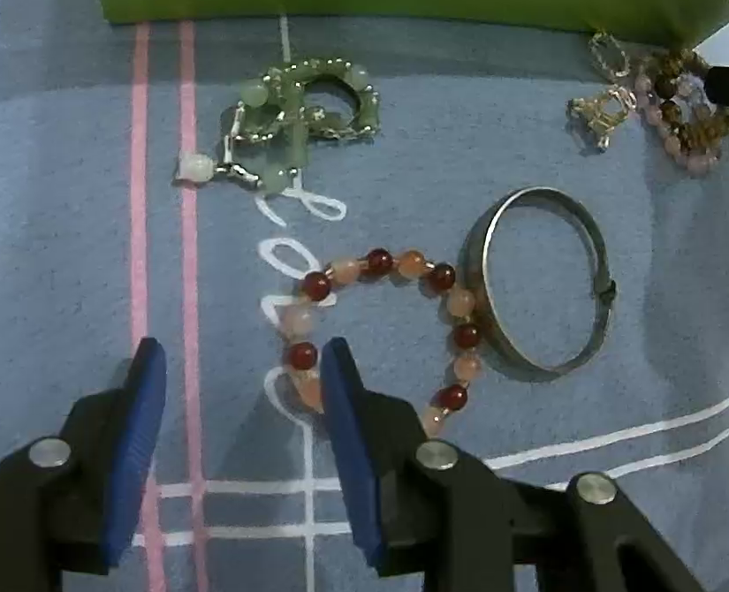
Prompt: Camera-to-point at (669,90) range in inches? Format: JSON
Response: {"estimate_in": 8.2}

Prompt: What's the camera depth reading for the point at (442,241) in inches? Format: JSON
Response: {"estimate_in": 6.6}

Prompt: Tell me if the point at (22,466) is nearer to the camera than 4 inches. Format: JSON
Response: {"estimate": true}

